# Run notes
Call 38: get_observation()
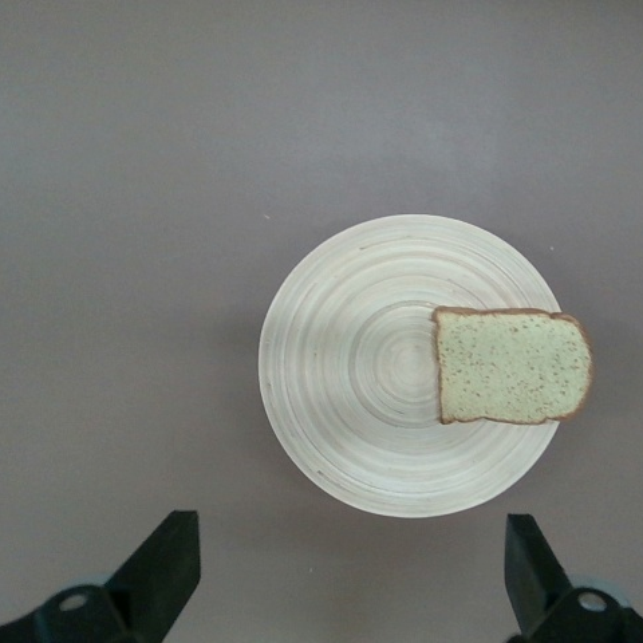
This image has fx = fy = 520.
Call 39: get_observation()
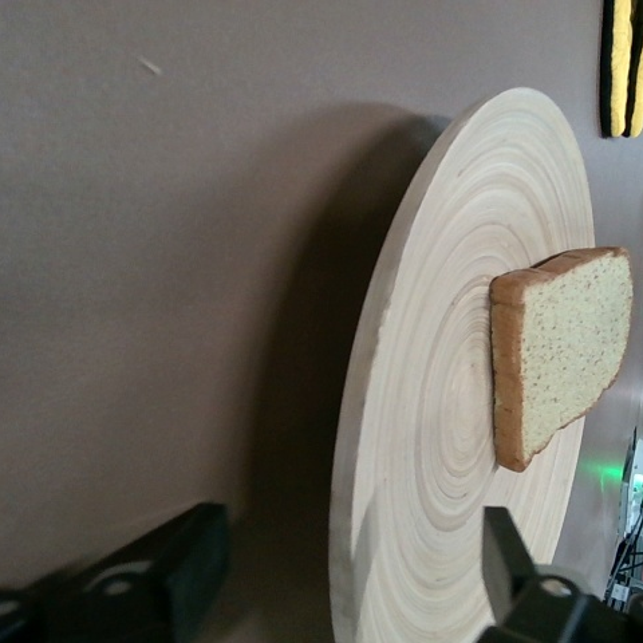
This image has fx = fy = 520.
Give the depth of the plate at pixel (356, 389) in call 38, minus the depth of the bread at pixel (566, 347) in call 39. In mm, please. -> 220
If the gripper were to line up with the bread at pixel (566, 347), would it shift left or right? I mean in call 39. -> right
